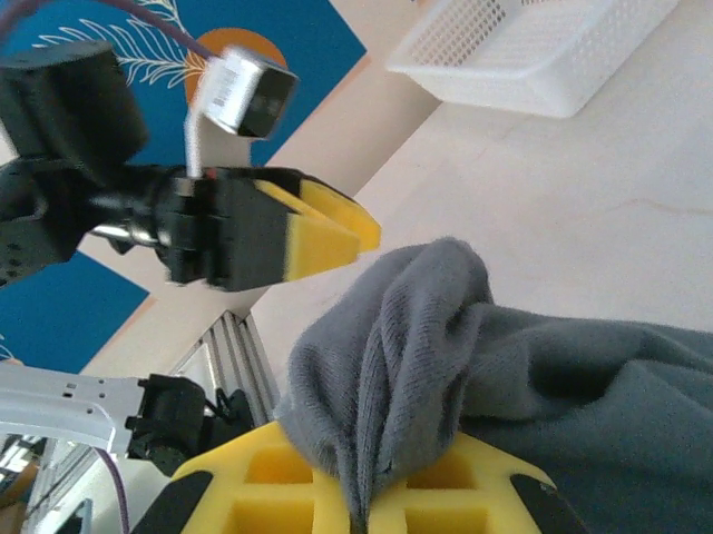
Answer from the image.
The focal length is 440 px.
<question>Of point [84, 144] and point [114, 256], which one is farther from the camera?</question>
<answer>point [114, 256]</answer>
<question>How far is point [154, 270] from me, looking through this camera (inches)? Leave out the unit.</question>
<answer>28.1</answer>
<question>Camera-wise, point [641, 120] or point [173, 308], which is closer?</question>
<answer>point [641, 120]</answer>
